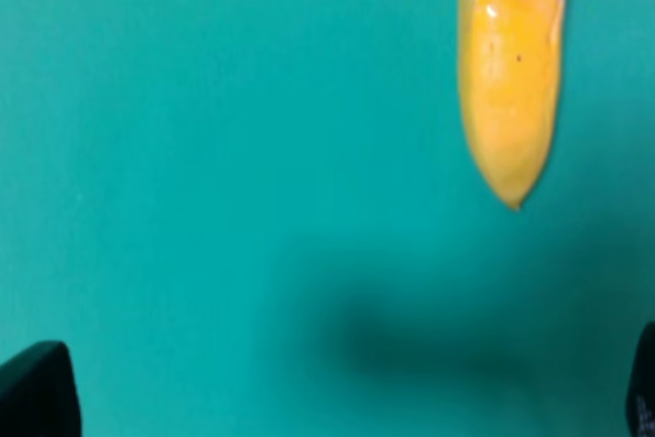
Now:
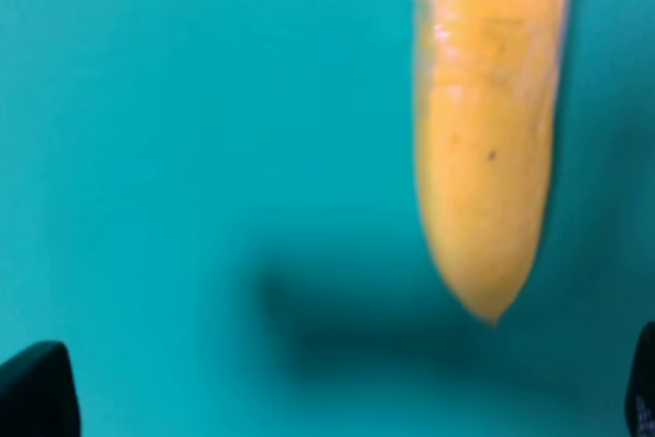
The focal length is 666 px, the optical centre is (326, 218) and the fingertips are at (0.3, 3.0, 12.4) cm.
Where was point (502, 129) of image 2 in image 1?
[525, 38]
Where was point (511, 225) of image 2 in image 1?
[532, 114]
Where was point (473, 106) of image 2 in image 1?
[505, 21]
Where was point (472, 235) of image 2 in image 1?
[503, 122]
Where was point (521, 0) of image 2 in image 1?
out of view
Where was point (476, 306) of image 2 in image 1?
[503, 189]
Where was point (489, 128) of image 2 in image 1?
[516, 37]
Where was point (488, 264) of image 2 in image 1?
[514, 147]
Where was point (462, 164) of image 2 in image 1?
[497, 65]
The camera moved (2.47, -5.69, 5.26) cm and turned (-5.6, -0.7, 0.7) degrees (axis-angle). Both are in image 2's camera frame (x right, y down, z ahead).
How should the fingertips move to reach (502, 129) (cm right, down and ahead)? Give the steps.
Match in image 1: (525, 38)
Lens distortion: small
With the camera's turn undone = (525, 38) rotated by (5.6, 0.7, -0.7) degrees = (538, -37)
Shift in y = -37 - 129 = -166 px
Pixels from centre = -37 - 218 = -255 px
Depth = (focal length * move down - pixels from centre * move ahead) / shift = (666 * (-5.69) - (-255) * 5.26) / (-166) = (-3789.54 - (-1341.3)) / (-166) = -2448.24 / (-166) = 14.7 cm
Right of the camera = (x - centre x) * depth / focal length = (502 - 326) * 14.7 / 666 = 3.9 cm
Down from the camera = (y - centre y) * depth / focal length = (129 - 218) * 14.7 / 666 = -2.0 cm
From the fingertips = (right, down, depth) - fingertips = (3.9, -2.0, 14.7) - (0.3, 3.0, 12.4) = (3.6, -5.0, 2.3) cm
Between the fingers? no
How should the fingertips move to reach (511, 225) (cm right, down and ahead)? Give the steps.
Match in image 1: (532, 114)
Lens distortion: small
With the camera's turn undone = (532, 114) rotated by (5.6, 0.7, -0.7) degrees = (544, 43)
Shift in y = 43 - 225 = -182 px
Pixels from centre = 43 - 218 = -175 px
Depth = (focal length * move down - pixels from centre * move ahead) / shift = (666 * (-5.69) - (-175) * 5.26) / (-182) = (-3789.54 - (-920.5)) / (-182) = -2869.04 / (-182) = 15.8 cm
Right of the camera = (x - centre x) * depth / focal length = (511 - 326) * 15.8 / 666 = 4.4 cm
Down from the camera = (y - centre y) * depth / focal length = (225 - 218) * 15.8 / 666 = 0.2 cm
From the fingertips = (right, down, depth) - fingertips = (4.4, 0.2, 15.8) - (0.3, 3.0, 12.4) = (4.1, -2.8, 3.4) cm
Between the fingers? no
